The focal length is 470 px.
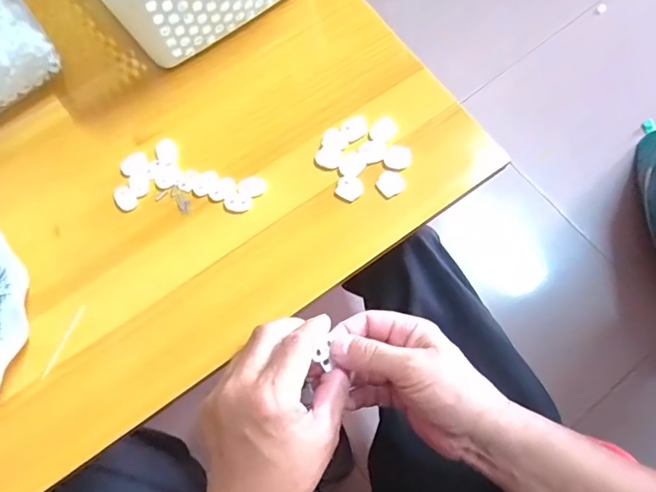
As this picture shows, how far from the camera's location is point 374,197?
1.341 ft

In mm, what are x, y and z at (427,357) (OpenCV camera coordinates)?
(66, 74, 311)

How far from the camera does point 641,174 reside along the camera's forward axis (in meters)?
0.845

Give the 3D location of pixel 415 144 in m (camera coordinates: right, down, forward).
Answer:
(0.077, -0.089, 0.413)

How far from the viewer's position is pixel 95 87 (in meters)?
0.466

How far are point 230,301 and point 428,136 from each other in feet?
0.729

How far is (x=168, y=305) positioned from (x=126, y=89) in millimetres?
215

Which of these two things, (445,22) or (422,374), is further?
(445,22)

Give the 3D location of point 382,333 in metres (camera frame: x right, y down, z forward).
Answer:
(0.041, 0.065, 0.352)

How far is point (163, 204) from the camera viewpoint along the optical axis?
425mm

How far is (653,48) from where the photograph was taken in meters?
0.891

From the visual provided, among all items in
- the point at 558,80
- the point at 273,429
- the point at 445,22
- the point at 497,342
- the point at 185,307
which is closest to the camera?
the point at 273,429

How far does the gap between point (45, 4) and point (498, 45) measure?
908mm

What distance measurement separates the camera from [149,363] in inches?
15.43

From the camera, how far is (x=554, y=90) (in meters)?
1.011

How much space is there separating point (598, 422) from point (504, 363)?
0.674 meters

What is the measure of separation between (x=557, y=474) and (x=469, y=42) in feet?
3.443

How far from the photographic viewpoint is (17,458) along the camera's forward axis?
37.4 centimetres

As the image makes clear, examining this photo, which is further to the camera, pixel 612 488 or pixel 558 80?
pixel 558 80

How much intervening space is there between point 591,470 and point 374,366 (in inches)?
5.82

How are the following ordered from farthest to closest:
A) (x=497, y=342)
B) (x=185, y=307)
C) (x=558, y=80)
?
(x=558, y=80) → (x=497, y=342) → (x=185, y=307)

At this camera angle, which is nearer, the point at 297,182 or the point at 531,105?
the point at 297,182

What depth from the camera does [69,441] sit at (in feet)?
1.250
